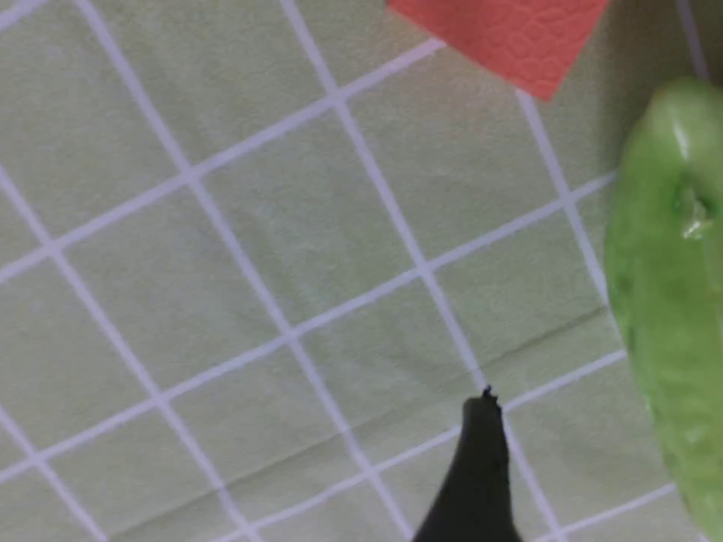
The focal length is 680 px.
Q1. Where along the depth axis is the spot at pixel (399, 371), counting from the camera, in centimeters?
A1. Around 18.9 cm

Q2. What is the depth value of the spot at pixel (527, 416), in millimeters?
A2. Around 194 mm

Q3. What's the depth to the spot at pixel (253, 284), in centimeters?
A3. Around 18.0 cm

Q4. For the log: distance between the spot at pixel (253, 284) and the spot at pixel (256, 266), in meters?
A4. Around 0.005 m

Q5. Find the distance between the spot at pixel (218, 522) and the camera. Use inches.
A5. Around 8.0 in

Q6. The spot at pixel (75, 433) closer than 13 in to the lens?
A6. Yes

